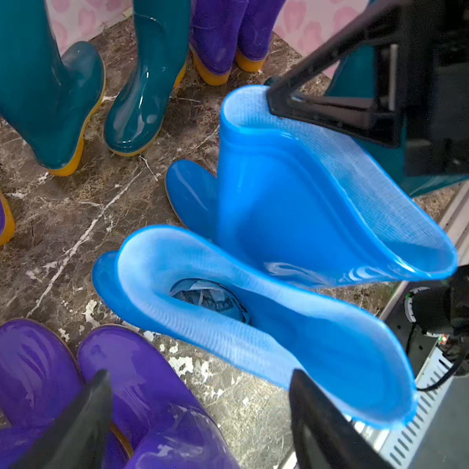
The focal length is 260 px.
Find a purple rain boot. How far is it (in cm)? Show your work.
Pixel: (167, 414)
Edge pixels: (117, 426), (186, 388)
Span in pixels = sqrt((186 - 117)^2 + (426 - 388)^2) = 79 px
Real span: about 8.8 cm
Depth = focal length * real span / span in pixels = 260 * 8.8 / 79 = 29.0 cm
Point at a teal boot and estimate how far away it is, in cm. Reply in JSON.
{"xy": [44, 90], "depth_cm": 31.1}
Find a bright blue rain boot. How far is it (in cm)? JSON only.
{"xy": [302, 207], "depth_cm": 19.5}
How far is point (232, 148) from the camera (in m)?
0.175
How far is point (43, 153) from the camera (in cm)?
36.5
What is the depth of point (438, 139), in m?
0.119
